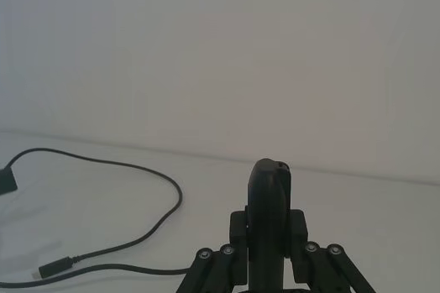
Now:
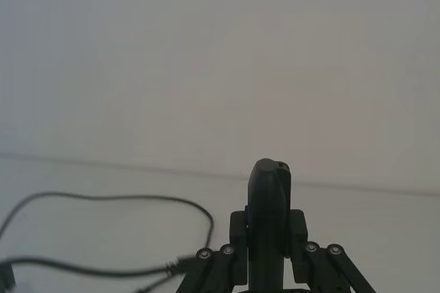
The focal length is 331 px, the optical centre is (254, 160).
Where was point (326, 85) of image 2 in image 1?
[317, 65]
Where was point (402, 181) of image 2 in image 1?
[388, 166]
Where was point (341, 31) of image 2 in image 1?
[335, 9]
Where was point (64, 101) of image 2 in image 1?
[46, 70]
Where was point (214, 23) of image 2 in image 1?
out of view
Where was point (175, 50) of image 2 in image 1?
[165, 21]
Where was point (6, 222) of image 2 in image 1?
out of view
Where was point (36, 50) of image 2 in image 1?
[17, 14]
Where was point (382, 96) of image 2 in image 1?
[373, 78]
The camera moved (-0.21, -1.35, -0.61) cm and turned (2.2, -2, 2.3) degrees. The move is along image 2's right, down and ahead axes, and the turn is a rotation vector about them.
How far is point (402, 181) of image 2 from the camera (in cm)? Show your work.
In image 1: (388, 166)
Lens distortion: small
With the camera's turn undone = (388, 166) rotated by (-2.2, 2, -2.3) degrees = (402, 173)
Parallax in y = 173 - 181 = -8 px, too small to triangulate
Depth ≈ 53.1 cm
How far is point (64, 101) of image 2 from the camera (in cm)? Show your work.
In image 1: (46, 70)
Lens distortion: small
With the camera's turn undone = (46, 70) rotated by (-2.2, 2, -2.3) degrees = (60, 93)
Parallax in y = 93 - 101 = -8 px, too small to triangulate
Depth ≈ 57.5 cm
